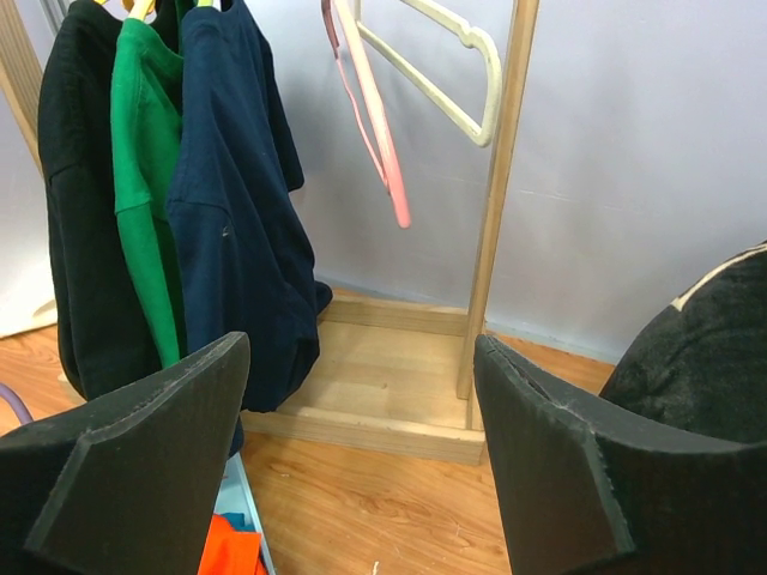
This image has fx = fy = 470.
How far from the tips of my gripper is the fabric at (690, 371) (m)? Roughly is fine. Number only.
0.33

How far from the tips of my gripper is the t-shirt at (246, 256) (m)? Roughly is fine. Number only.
0.24

